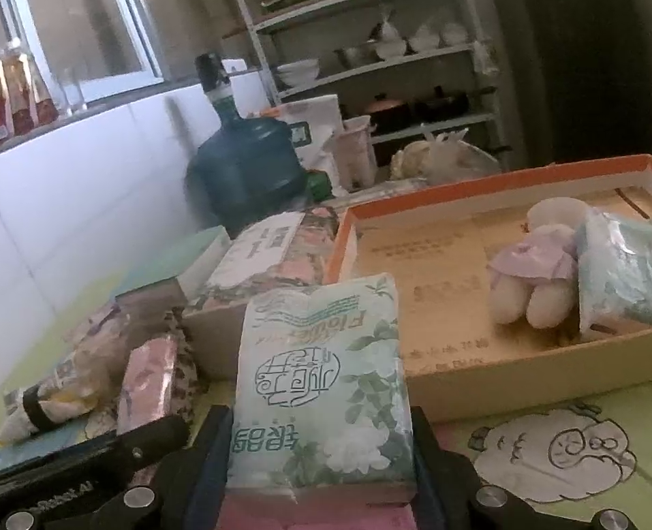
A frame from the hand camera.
### For pixel (x=283, y=201) and the green floral tissue pack at (x=322, y=386), whose distance to the camera is larger? Use a full sentence.
Checking pixel (x=283, y=201) against the green floral tissue pack at (x=322, y=386), the farther from the camera turns out to be pixel (x=283, y=201).

### Compare pixel (x=471, y=300) with the plush toy at (x=533, y=277): which one is closer to the camera? Use a full sentence.
Checking pixel (x=471, y=300) against the plush toy at (x=533, y=277), the one with less depth is the plush toy at (x=533, y=277).

### Determine whether pixel (x=2, y=135) is positioned farther from the camera than pixel (x=152, y=428).
yes

### distance camera pixel (x=393, y=225)
No need to be exact. Use a full sentence.
Seen from the camera, pixel (x=393, y=225) lies at a depth of 372mm.

### Which object lies further away from the lens, pixel (x=97, y=219) or pixel (x=525, y=315)? Use a full sentence.
Seen from the camera, of pixel (x=97, y=219) and pixel (x=525, y=315) the further one is pixel (x=97, y=219).

### How far is the plush toy at (x=533, y=277) from pixel (x=152, y=428)? No need to be exact. Use a full sentence.
Pixel (x=152, y=428) lies at a distance from the plush toy at (x=533, y=277) of about 204mm.

